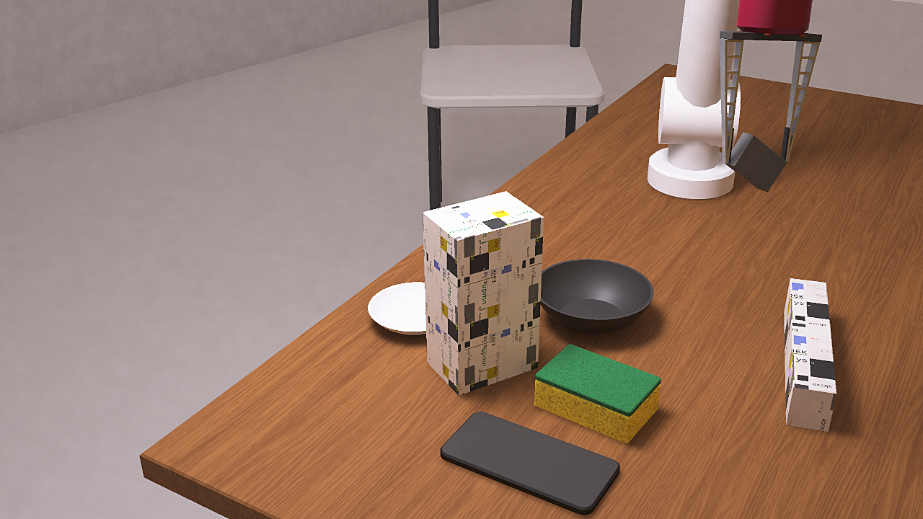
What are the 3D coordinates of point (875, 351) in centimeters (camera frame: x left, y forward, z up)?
(-43.2, 101.3, -9.6)

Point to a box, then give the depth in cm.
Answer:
[808, 356], 92.7 cm

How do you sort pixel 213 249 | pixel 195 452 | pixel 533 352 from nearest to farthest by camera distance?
1. pixel 195 452
2. pixel 533 352
3. pixel 213 249

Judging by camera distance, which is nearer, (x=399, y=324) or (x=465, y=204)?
(x=465, y=204)

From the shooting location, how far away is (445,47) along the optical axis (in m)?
2.62

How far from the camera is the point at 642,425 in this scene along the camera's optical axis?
902 millimetres

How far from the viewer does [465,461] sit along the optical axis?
0.85 metres

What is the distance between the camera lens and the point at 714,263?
3.869ft

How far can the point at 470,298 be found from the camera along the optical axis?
2.965ft

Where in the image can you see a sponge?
[597,392]

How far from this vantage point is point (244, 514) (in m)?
0.83

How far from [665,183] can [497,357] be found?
49.8 cm

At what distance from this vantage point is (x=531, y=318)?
0.95 metres

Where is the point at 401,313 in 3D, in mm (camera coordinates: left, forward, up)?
(67, 1077, -59)

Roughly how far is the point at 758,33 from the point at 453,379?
42.3 cm

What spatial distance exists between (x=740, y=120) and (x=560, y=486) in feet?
3.14

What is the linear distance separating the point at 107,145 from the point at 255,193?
2.256ft

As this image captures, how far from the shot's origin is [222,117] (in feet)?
11.39

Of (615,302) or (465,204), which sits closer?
(465,204)
